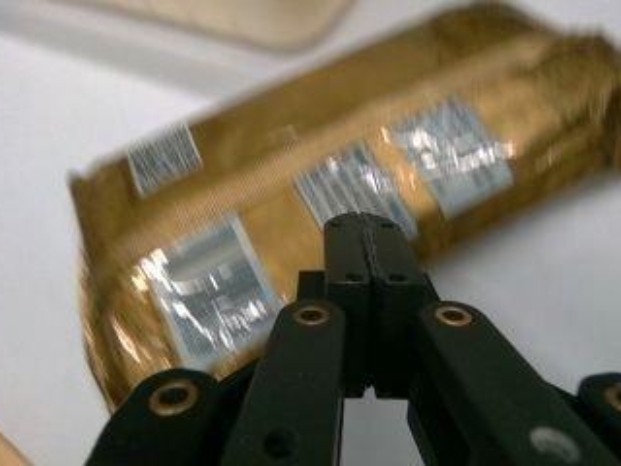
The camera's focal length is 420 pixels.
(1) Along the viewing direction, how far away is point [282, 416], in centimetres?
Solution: Its depth is about 5.2 centimetres.
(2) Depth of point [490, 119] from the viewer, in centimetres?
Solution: It's about 13.1 centimetres away.
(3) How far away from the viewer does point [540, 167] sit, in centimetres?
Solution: Around 12.6 centimetres.
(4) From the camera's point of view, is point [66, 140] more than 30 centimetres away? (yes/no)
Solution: no
